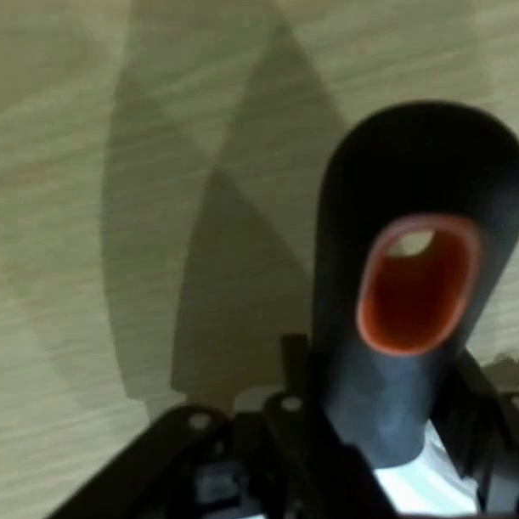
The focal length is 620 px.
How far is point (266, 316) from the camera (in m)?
0.288
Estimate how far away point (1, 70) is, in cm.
24.3
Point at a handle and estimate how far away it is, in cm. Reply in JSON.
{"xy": [428, 172], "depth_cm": 9.9}
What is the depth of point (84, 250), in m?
0.273
